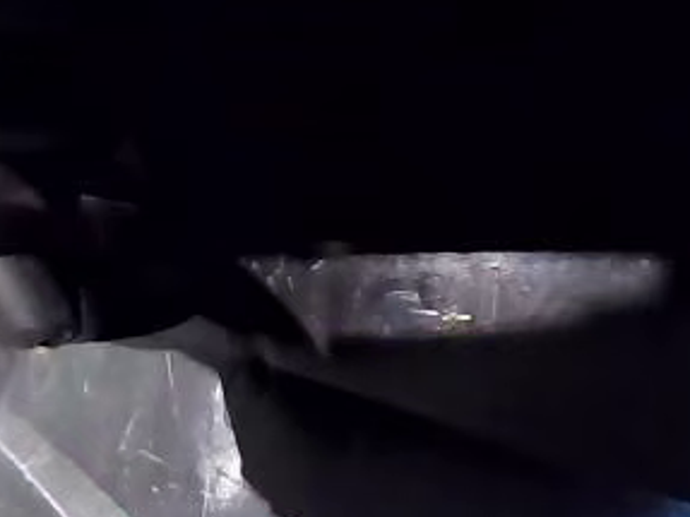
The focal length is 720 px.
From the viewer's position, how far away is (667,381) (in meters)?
0.063

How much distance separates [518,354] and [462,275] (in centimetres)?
1.3

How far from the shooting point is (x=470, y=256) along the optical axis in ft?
0.273

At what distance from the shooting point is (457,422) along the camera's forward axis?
73mm

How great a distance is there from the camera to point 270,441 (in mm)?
89

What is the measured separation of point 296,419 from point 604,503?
0.130 ft

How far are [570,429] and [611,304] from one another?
0.013m

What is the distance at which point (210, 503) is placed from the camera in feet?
0.295

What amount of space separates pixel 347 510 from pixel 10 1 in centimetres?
5.5

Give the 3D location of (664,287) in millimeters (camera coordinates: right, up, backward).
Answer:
(30, -3, -68)

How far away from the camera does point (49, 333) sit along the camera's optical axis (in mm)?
82

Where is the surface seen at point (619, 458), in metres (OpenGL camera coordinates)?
(0.024, -0.017, -0.062)

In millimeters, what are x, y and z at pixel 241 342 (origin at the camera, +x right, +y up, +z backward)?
(-14, -11, -99)

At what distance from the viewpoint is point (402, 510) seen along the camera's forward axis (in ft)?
0.237

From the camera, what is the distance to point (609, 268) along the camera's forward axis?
0.072m

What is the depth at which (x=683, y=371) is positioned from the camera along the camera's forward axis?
0.063m

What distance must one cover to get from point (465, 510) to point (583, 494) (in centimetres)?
1.2

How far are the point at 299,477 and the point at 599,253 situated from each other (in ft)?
0.136
